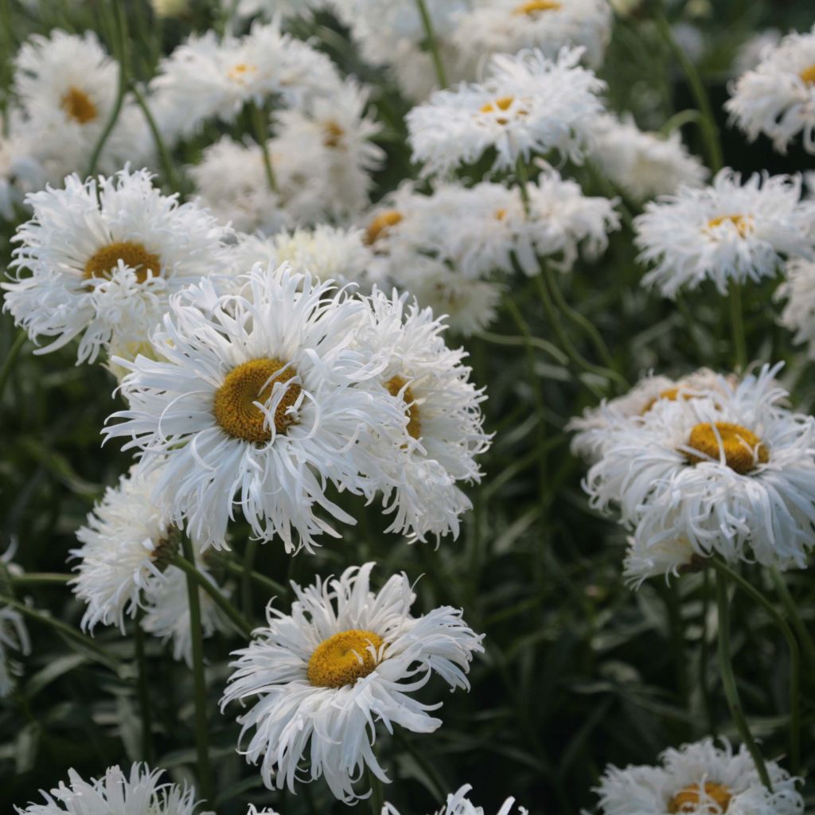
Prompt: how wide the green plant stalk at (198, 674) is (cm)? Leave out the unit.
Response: 0.3

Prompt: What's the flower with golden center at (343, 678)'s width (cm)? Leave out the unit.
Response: 7.9

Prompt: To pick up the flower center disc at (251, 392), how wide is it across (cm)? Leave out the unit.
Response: 2.8

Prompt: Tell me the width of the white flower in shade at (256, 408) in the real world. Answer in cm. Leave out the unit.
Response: 8.7

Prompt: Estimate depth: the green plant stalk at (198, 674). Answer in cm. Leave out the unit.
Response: 57.9

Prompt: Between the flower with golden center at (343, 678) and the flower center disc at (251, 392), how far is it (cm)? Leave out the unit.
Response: 9.4

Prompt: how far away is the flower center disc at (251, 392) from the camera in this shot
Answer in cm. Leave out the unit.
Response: 51.2

